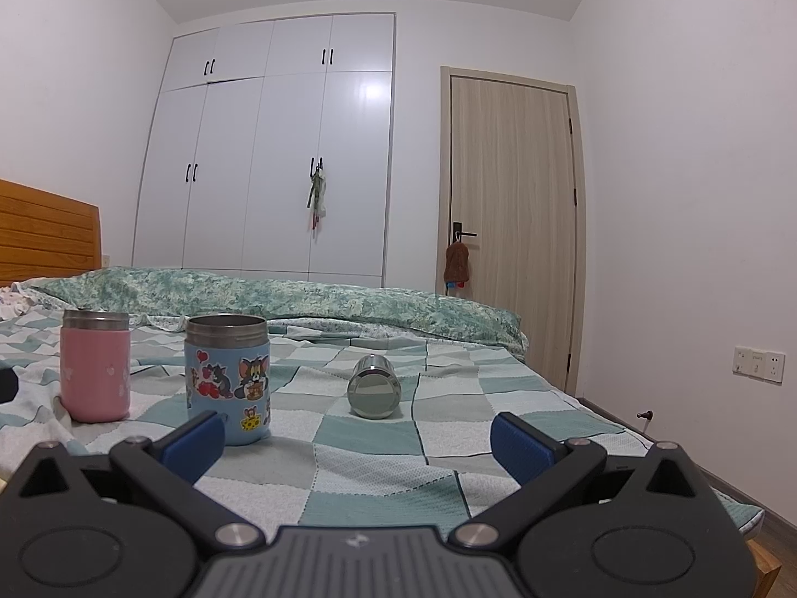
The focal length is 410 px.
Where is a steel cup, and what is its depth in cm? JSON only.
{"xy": [374, 385], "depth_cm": 47.2}
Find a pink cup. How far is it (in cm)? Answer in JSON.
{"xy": [96, 367], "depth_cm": 34.8}
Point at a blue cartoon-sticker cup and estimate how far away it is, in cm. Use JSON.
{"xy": [226, 380], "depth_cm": 34.0}
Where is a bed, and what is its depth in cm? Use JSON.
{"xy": [468, 419], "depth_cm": 44.7}
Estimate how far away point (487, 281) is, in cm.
231.9
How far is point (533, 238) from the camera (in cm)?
228.5
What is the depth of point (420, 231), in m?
2.351
